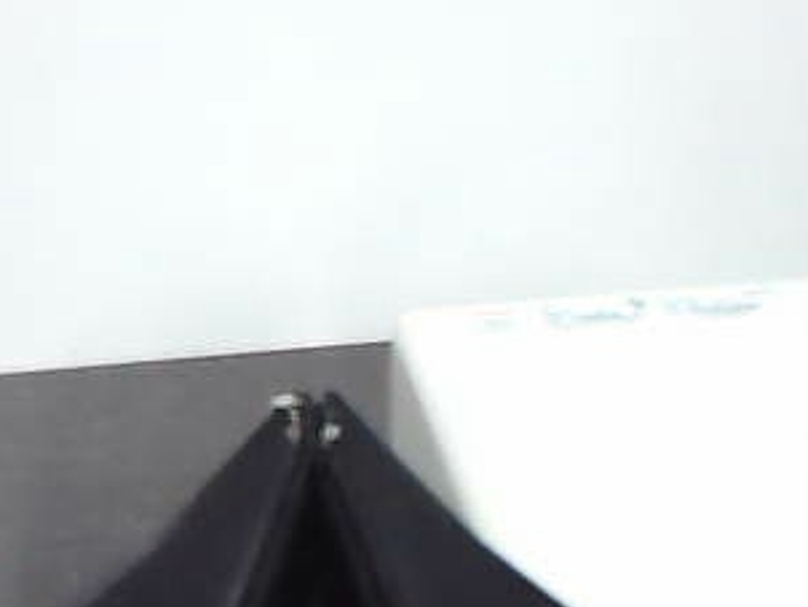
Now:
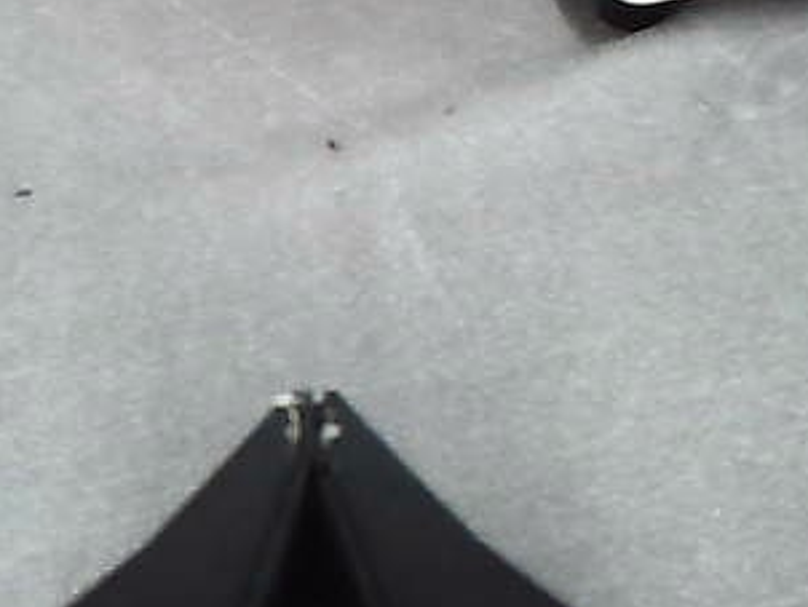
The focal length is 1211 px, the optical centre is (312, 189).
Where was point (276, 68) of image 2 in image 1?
out of view
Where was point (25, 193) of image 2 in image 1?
out of view
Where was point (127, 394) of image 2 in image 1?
out of view
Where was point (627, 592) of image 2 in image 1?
out of view
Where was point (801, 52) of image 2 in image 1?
out of view
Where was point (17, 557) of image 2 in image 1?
out of view
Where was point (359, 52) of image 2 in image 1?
out of view
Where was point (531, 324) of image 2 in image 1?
out of view
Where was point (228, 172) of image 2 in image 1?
out of view
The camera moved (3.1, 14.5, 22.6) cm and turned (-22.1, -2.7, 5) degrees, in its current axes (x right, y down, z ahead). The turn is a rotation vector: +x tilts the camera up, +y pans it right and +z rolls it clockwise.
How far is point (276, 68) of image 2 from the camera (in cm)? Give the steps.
In image 1: out of view, so can't triangulate
Estimated depth: about 30.7 cm
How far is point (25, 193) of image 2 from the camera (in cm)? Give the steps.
In image 1: out of view, so can't triangulate
Estimated depth: about 28.3 cm
